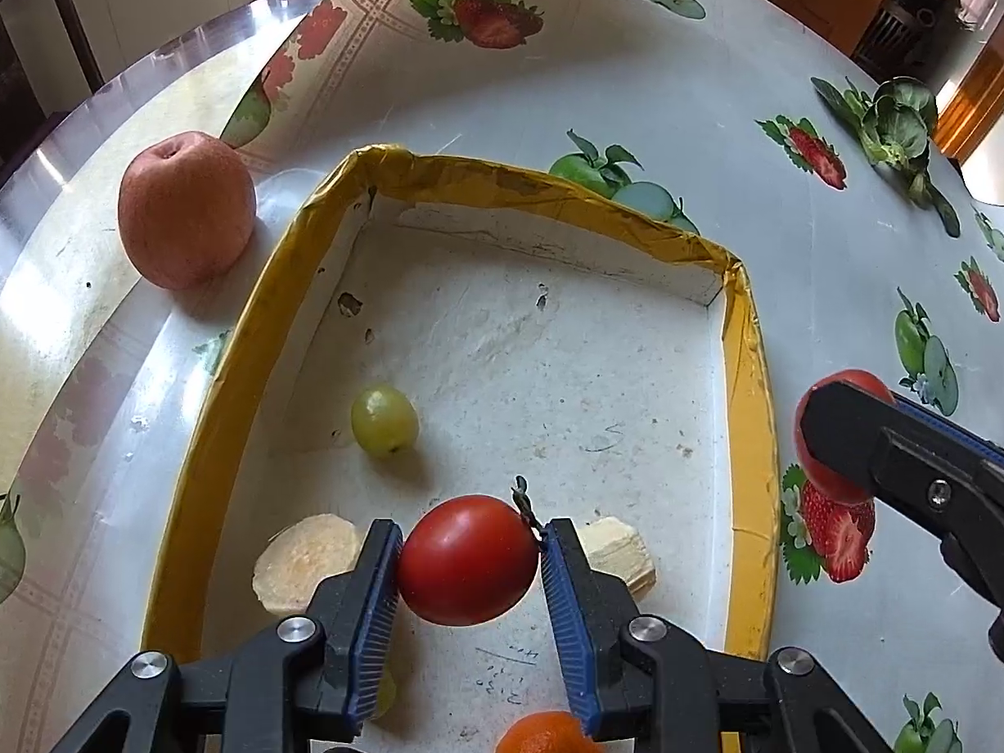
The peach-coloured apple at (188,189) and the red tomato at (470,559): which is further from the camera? The peach-coloured apple.
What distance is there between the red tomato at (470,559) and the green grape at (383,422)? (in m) Approximately 0.080 meters.
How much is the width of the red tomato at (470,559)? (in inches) About 1.3 inches across.
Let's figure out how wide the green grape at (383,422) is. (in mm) It measures about 23 millimeters.
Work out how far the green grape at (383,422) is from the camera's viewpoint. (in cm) 17.3 centimeters or so.
